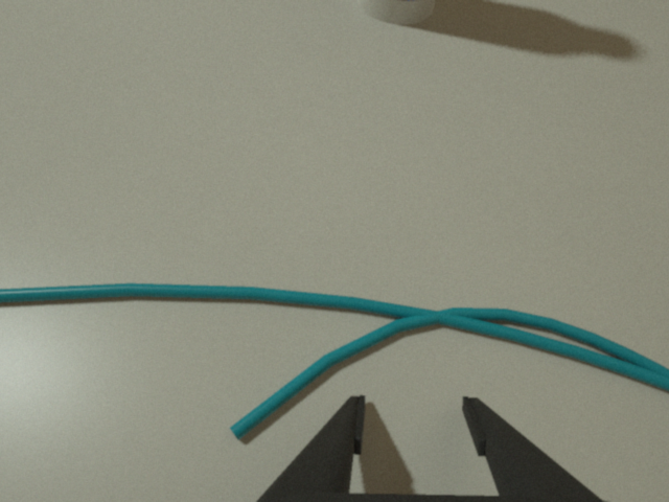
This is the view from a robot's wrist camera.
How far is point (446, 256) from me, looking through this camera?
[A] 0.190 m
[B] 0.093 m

A

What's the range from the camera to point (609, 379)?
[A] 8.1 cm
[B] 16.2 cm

B

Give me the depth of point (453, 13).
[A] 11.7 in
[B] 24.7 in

A

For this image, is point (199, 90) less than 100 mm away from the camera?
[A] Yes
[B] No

B

